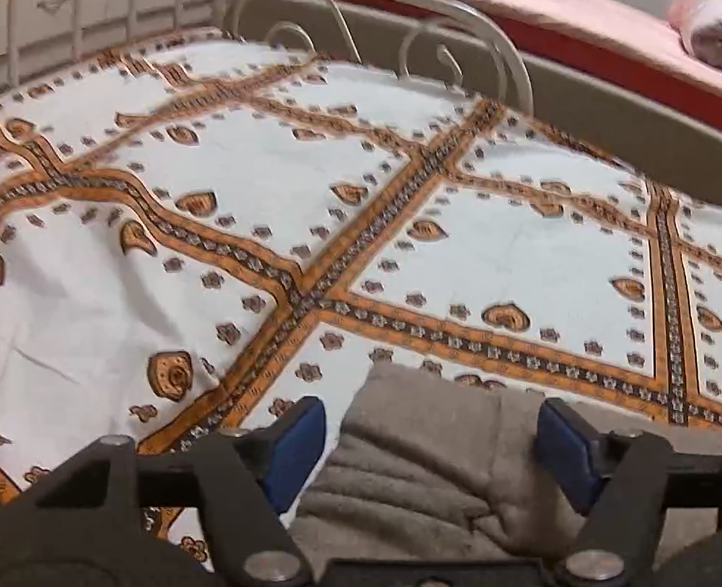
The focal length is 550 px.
Input: Can you tell if point (178, 361) is more than 33 cm away from the camera?
Output: no
Input: Find the distance between point (643, 465) and the camera. Give it in centimeters. Digits only.
Output: 8.3
Input: How far does the heart-patterned bed sheet at pixel (523, 252) lie from the point of view of this shot in centimeters? Digits only.
Output: 34.1
Input: How much distance separates the camera from point (251, 525) in centimeters? Digits only.
Output: 7.2
Input: From the camera's point of view, which is nearer: the grey fleece pants at pixel (435, 465) or point (668, 315)?
Output: grey fleece pants at pixel (435, 465)
Input: How much distance separates the camera from point (368, 156) in centimeters? Digits only.
Output: 40.7
Input: What distance is point (243, 110) from the camera at in centimeters? Digits only.
Output: 43.6
